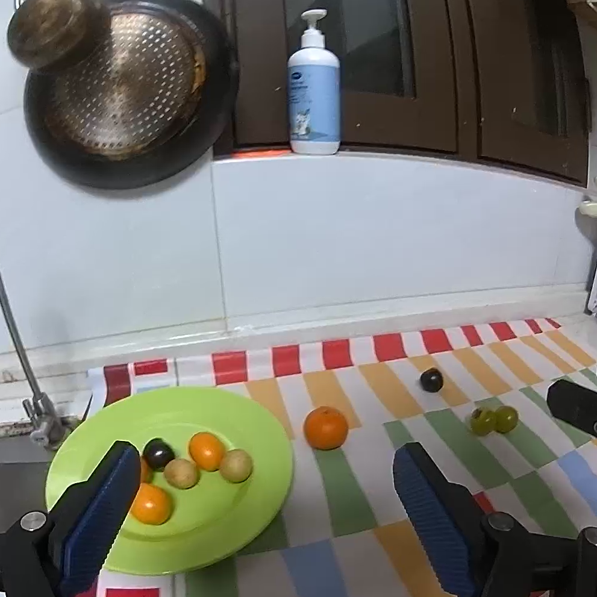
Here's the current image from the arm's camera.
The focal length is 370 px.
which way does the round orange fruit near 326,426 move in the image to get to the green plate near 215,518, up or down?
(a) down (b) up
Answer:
a
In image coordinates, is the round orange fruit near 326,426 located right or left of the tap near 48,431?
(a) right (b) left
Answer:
a
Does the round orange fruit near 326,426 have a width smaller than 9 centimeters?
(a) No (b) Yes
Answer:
b
